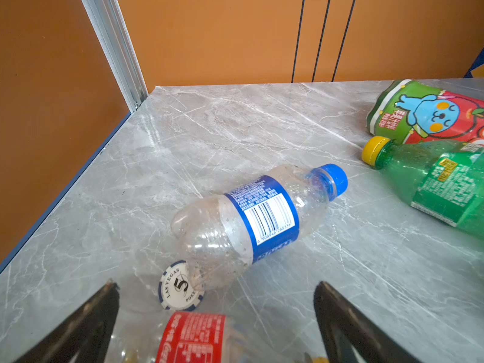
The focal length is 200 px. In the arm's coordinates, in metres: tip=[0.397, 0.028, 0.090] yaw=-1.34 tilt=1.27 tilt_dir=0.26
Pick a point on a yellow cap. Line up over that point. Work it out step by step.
Yellow cap: at (378, 141)
Going straight down, the gripper lands at: (219, 313)
Gap right in the picture ≈ 0.171 m
Gap up in the picture ≈ 0.147 m
Picture right, in the arm's axes = (cos(yaw), sin(yaw)) = (cos(-1.34), sin(-1.34)) = (0.229, -0.973)
Picture up, in the arm's axes = (-sin(yaw), cos(yaw)) = (0.973, 0.229)
Move = gap right × picture right + gap up × picture up = 0.171 × (0.229, -0.973) + 0.147 × (0.973, 0.229) = (0.182, -0.133) m
Goal = tip + move = (0.397, 0.028) + (0.182, -0.133) = (0.579, -0.105) m
Distance to move = √(0.182² + (-0.133)²) = 0.225 m
Lined up before the move (within 0.02 m)? 0.225 ≥ 0.02, so no
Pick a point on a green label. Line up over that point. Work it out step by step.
Green label: at (444, 195)
Going straight down, the gripper lands at: (219, 313)
Gap right in the picture ≈ 0.181 m
Gap up in the picture ≈ 0.074 m
Picture right, in the arm's axes = (cos(yaw), sin(yaw)) = (cos(-1.34), sin(-1.34)) = (0.229, -0.973)
Picture up, in the arm's axes = (-sin(yaw), cos(yaw)) = (0.973, 0.229)
Move = gap right × picture right + gap up × picture up = 0.181 × (0.229, -0.973) + 0.074 × (0.973, 0.229) = (0.113, -0.159) m
Goal = tip + move = (0.397, 0.028) + (0.113, -0.159) = (0.510, -0.131) m
Distance to move = √(0.113² + (-0.159)²) = 0.195 m
Lined up before the move (within 0.02 m)? 0.195 ≥ 0.02, so no
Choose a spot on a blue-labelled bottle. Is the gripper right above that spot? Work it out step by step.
Blue-labelled bottle: at (230, 228)
Going straight down, the gripper lands at: (219, 313)
Gap right in the picture ≈ 0.010 m
Gap up in the picture ≈ 0.047 m
Picture right, in the arm's axes = (cos(yaw), sin(yaw)) = (cos(-1.34), sin(-1.34)) = (0.229, -0.973)
Picture up, in the arm's axes = (-sin(yaw), cos(yaw)) = (0.973, 0.229)
Move = gap right × picture right + gap up × picture up = 0.010 × (0.229, -0.973) + 0.047 × (0.973, 0.229) = (0.048, 0.001) m
Goal = tip + move = (0.397, 0.028) + (0.048, 0.001) = (0.445, 0.029) m
Distance to move = √(0.048² + 0.001²) = 0.048 m
Lined up (within 0.02 m)? 0.048 ≥ 0.02, so no
